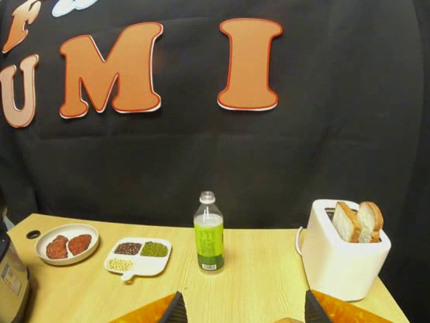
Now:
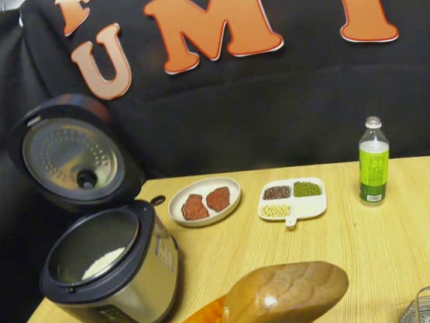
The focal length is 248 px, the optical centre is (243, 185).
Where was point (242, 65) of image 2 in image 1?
[122, 121]
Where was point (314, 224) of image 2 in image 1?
[149, 282]
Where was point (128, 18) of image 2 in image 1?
[48, 51]
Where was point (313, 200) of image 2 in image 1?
[154, 261]
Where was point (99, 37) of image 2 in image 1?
[22, 64]
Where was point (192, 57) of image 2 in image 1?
[83, 105]
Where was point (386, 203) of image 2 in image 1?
[224, 272]
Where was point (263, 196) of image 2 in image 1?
[115, 249]
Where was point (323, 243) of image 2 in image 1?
[151, 300]
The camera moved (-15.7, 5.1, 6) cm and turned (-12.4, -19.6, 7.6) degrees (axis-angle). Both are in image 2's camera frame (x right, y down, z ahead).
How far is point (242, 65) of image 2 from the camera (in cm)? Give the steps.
Match in image 1: (122, 121)
Lens distortion: too large to triangulate
Depth ≈ 60.1 cm
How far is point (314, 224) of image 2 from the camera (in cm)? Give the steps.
Match in image 1: (149, 282)
Lens distortion: too large to triangulate
Depth ≈ 49.6 cm
